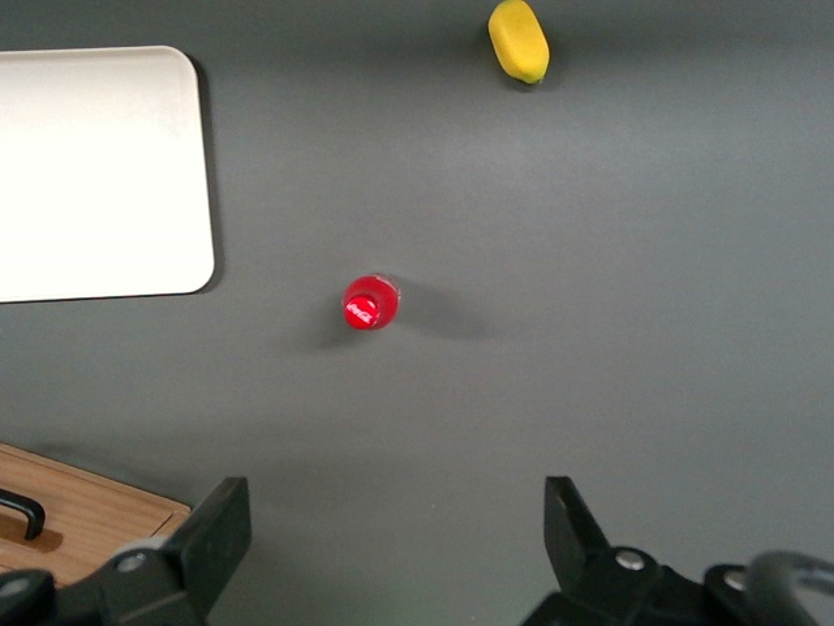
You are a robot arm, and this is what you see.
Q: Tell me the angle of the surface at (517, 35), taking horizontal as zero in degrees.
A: ~1°
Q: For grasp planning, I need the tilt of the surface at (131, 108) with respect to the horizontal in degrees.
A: ~1°
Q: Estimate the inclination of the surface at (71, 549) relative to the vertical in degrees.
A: ~8°
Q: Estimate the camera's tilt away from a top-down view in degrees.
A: ~7°
